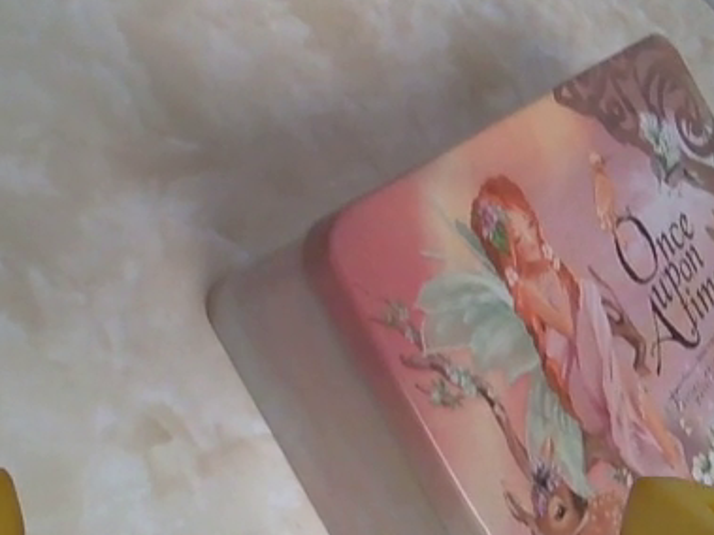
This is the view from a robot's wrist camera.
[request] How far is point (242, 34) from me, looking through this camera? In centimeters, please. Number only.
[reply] 31.2
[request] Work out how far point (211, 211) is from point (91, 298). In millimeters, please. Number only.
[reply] 59
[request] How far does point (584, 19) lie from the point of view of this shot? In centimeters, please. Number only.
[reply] 47.9
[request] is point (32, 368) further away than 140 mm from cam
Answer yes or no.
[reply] yes
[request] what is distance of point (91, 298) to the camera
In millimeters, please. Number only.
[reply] 246
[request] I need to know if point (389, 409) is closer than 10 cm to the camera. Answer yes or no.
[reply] no
